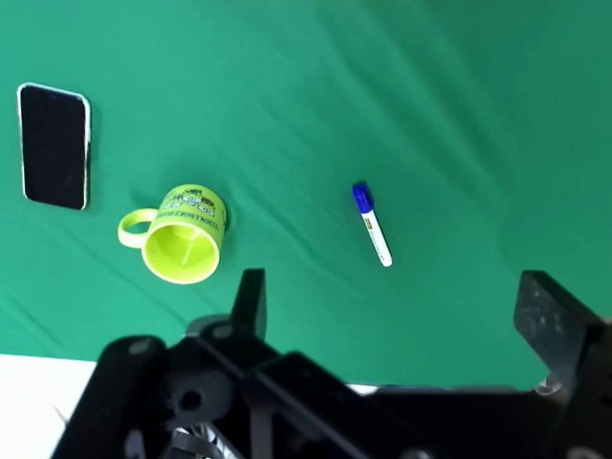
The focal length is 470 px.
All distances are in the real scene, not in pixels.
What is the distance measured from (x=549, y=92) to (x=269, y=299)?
457 millimetres

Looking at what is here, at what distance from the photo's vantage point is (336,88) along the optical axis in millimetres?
534

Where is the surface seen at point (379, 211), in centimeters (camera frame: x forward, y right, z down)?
(62.5, 9.8, -2.3)

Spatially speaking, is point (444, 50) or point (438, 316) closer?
point (444, 50)

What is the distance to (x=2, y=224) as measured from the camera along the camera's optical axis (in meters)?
0.61

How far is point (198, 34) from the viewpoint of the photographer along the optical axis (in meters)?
0.49

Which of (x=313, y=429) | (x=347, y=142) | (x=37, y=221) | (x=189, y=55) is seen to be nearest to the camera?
(x=313, y=429)

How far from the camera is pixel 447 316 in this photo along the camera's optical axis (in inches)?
29.13

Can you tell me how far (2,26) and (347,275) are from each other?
1.648 feet

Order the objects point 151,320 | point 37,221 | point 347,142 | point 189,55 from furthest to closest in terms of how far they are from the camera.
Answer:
point 151,320
point 37,221
point 347,142
point 189,55

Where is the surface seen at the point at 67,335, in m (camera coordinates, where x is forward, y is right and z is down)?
(0.716, -0.364, 0.162)

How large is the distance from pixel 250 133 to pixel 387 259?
25.8cm

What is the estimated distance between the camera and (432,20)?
0.50 m

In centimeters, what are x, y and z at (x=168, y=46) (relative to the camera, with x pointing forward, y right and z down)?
(50.1, -14.7, -19.5)

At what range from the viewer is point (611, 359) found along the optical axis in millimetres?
97

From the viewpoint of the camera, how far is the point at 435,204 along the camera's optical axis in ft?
2.04

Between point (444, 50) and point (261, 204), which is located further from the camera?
point (261, 204)

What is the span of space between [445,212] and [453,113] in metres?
0.14

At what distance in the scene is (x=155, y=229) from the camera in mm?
516

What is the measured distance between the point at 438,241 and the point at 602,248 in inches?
9.82

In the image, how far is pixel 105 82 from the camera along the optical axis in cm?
51.7

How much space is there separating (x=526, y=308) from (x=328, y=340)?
2.028ft

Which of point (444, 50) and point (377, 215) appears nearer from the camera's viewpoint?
point (444, 50)
